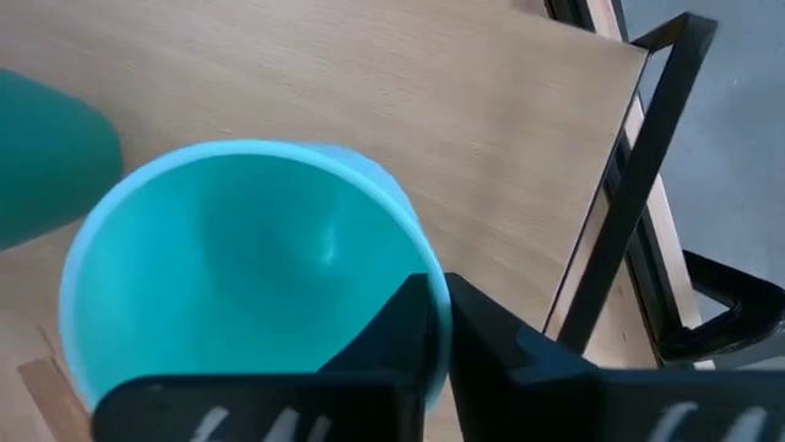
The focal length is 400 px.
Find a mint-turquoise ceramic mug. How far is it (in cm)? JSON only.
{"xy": [249, 247], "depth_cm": 14.4}
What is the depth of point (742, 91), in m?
1.128
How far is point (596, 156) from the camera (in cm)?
18.3
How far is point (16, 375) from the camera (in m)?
0.367
